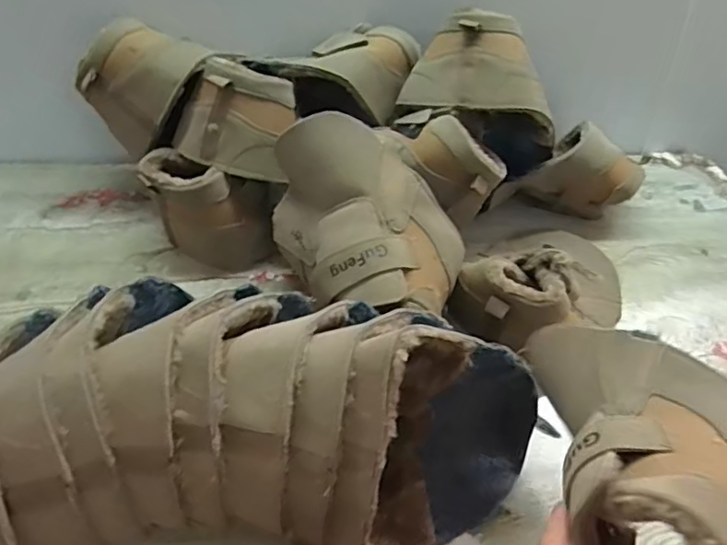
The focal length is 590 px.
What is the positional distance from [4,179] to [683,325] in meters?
0.89

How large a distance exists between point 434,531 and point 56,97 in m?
1.26

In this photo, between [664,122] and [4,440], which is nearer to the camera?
[4,440]

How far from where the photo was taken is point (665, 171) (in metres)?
0.95

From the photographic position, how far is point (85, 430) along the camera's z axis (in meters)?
0.39

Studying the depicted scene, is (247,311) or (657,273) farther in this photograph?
(657,273)

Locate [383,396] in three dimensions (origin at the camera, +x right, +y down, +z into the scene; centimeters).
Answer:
(1.4, 8.4, 39.7)

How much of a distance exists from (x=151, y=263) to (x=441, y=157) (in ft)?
1.15

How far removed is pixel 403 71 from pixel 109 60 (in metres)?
0.33

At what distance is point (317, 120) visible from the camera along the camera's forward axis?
57.9 centimetres

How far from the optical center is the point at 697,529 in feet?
0.90

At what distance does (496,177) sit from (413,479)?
0.34 m

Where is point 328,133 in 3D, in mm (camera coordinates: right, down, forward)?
(-35, -137, 583)

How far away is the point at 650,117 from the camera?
983mm

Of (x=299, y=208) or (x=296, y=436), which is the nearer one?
(x=296, y=436)

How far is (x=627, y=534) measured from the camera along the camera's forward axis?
328mm

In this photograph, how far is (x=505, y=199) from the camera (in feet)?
2.67

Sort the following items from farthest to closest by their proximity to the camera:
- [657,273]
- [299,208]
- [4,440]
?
[657,273] → [299,208] → [4,440]

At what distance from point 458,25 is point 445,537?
532 millimetres

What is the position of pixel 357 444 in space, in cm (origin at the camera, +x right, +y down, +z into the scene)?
(-0.4, 11.7, 40.2)

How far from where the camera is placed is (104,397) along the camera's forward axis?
395 millimetres

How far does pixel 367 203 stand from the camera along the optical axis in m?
0.59

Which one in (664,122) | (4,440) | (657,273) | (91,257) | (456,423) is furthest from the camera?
(664,122)
